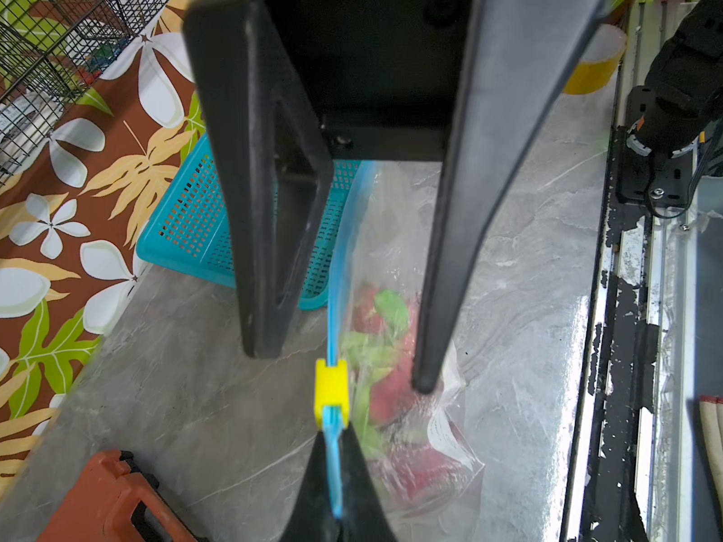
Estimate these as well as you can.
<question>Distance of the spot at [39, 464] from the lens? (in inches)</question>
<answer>Approximately 17.6in.</answer>
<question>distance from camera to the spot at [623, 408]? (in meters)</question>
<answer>Approximately 0.351m.</answer>
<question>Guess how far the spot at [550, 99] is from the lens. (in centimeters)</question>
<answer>Approximately 5.6cm.</answer>
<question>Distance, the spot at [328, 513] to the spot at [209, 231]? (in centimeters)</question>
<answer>Approximately 58.1cm.</answer>
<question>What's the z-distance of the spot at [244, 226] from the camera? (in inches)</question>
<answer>Approximately 2.7in.</answer>
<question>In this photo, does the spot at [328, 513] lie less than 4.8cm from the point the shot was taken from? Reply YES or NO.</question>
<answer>NO.</answer>
